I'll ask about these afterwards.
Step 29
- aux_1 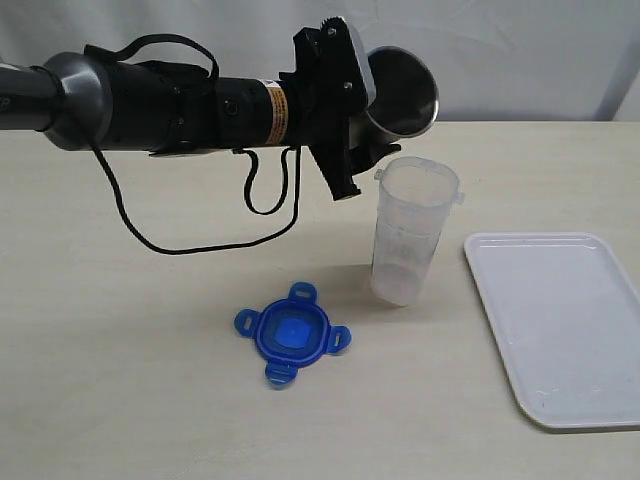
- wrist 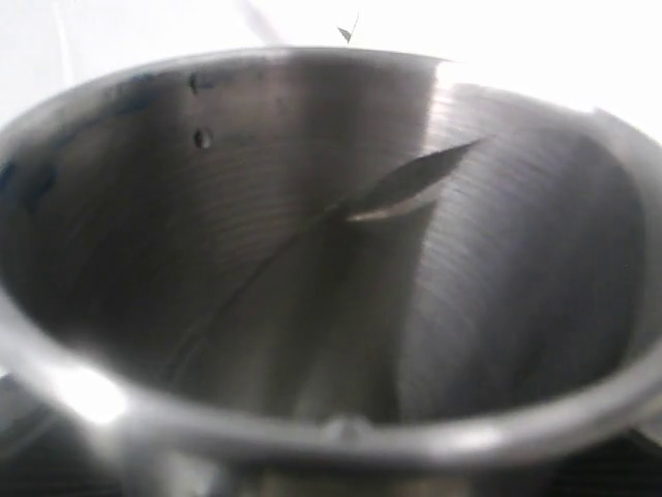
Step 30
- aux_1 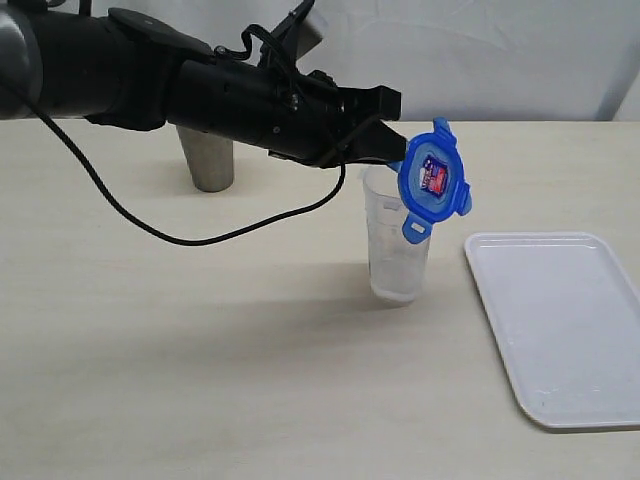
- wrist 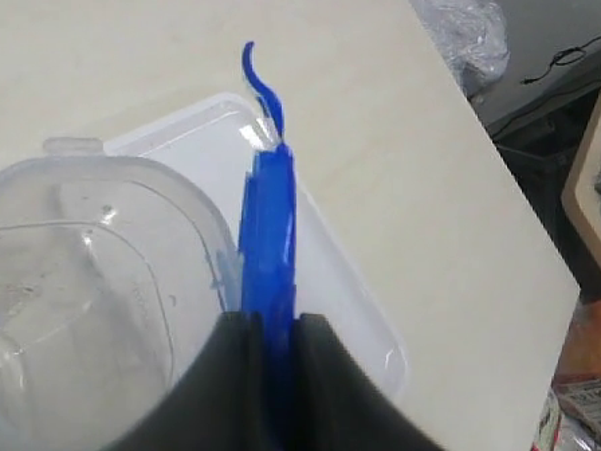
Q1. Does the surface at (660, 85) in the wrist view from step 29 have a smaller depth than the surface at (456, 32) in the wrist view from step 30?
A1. yes

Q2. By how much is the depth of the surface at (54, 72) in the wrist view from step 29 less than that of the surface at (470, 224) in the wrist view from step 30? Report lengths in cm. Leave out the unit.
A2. 30.2

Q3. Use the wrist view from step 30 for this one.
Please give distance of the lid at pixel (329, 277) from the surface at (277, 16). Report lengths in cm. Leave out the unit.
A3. 24.1

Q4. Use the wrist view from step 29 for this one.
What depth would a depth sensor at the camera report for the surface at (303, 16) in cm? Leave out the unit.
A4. 63.2

